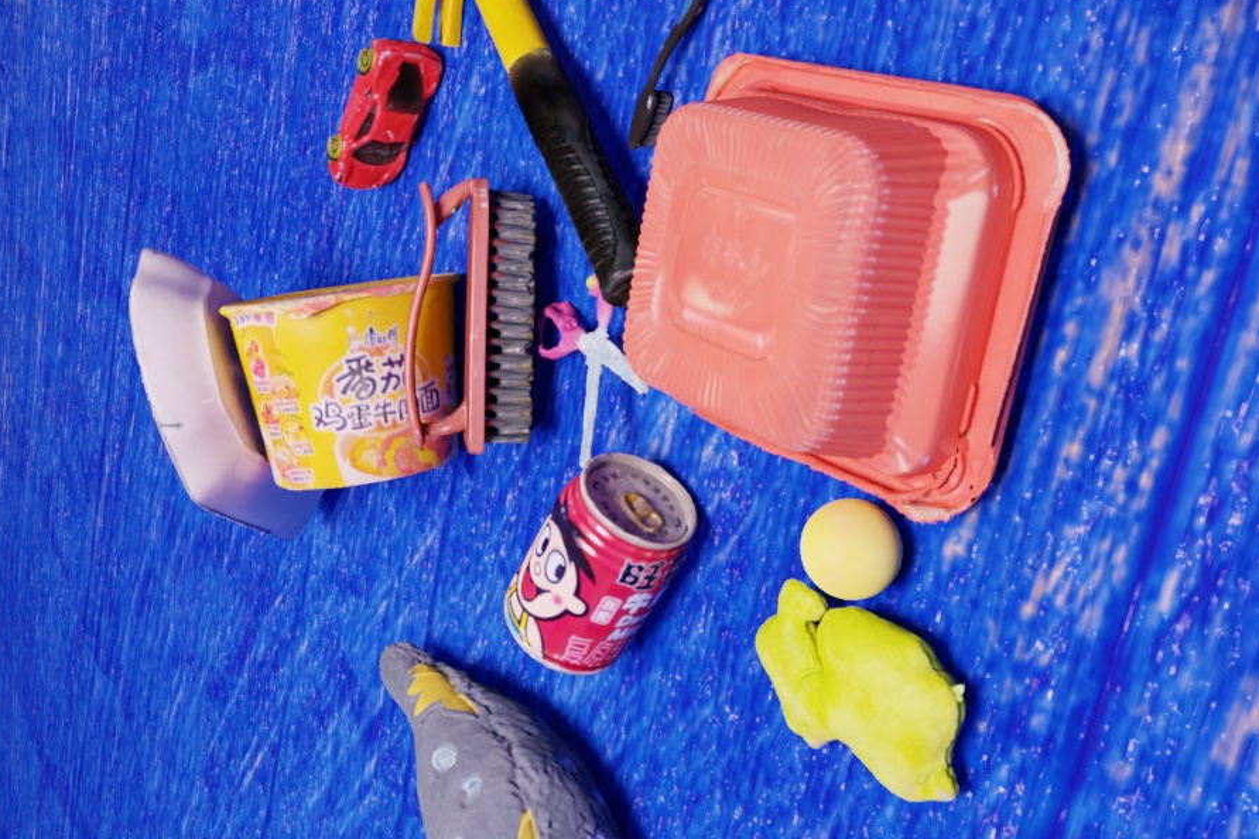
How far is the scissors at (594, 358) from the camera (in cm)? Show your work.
Edge pixels: (594, 274), (581, 464)
True size across the line of sight ≈ 9.6 cm
Size in pixels = sqrt((594 - 581)^2 + (464 - 274)^2) = 190 px
Focal length ≈ 1300 px
Depth = focal length * true size / size in pixels = 1300 * 9.6 / 190 = 65.7 cm
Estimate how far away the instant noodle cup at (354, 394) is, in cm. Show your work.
Edge pixels: (220, 312), (454, 312)
True size across the line of sight ≈ 13.7 cm
Size in pixels = 454 - 220 = 234 px
Depth = focal length * true size / size in pixels = 1300 * 13.7 / 234 = 76.1 cm
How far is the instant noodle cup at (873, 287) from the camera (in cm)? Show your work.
Edge pixels: (1021, 97), (914, 522)
True size across the line of sight ≈ 17.4 cm
Size in pixels = sqrt((1021 - 914)^2 + (522 - 97)^2) = 438 px
Depth = focal length * true size / size in pixels = 1300 * 17.4 / 438 = 51.6 cm
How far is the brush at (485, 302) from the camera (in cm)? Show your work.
Edge pixels: (473, 179), (470, 453)
True size across the line of sight ≈ 14.7 cm
Size in pixels = sqrt((473 - 470)^2 + (453 - 179)^2) = 274 px
Depth = focal length * true size / size in pixels = 1300 * 14.7 / 274 = 69.7 cm
